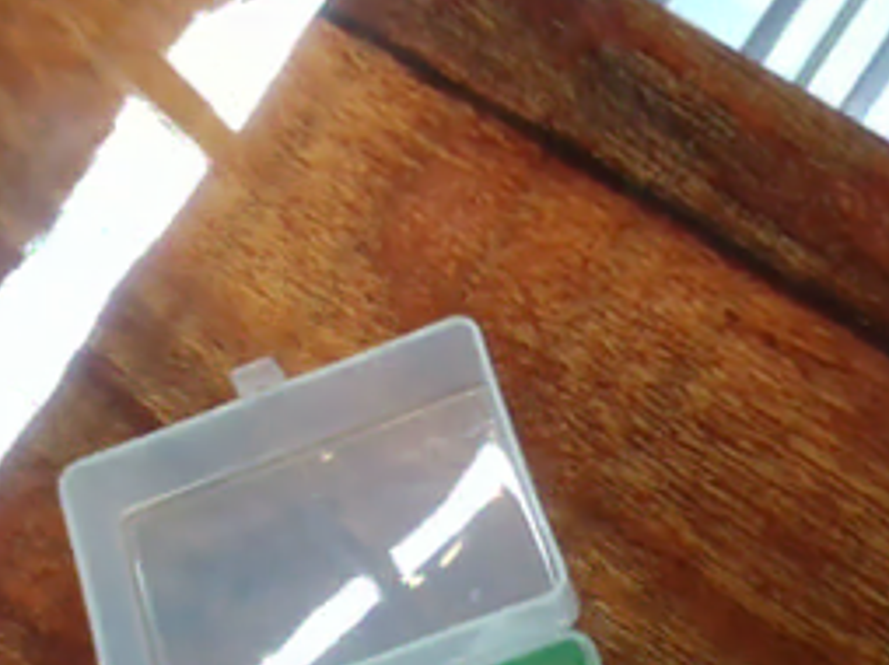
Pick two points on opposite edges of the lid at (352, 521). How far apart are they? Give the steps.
True size: about 15.2 cm
Opposite edges: (91, 616), (519, 462)
Apparent size = sqrt((519 - 91)^2 + (616 - 462)^2) = 455 px
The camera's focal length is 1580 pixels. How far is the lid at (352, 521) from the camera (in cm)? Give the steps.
Distance from the camera = focal length * true size / apparent size = 1580 * 15.2 / 455 = 52.8 cm
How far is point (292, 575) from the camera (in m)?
0.54
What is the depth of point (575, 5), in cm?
56.3
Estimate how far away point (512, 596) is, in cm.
53.0
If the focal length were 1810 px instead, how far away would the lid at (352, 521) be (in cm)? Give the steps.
Distance from the camera = focal length * true size / apparent size = 1810 * 15.2 / 455 = 60.5 cm
